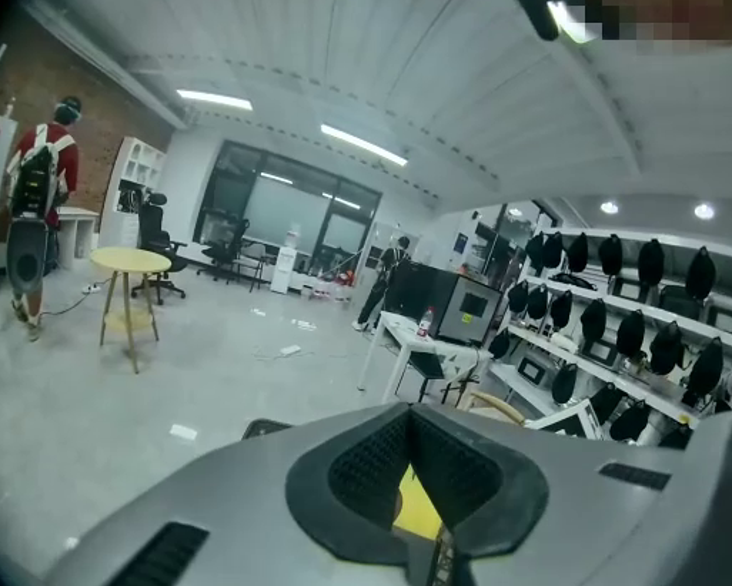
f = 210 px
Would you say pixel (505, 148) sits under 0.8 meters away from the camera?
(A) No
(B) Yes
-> (A)
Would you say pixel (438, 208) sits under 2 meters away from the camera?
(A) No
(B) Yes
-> (A)
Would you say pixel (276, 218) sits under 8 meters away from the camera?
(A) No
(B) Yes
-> (B)
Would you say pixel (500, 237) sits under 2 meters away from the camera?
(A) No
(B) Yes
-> (A)
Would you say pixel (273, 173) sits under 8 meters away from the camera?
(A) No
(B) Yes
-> (B)
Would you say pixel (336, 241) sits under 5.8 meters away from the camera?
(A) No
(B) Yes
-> (B)
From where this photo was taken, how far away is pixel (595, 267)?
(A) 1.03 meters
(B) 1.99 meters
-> (A)
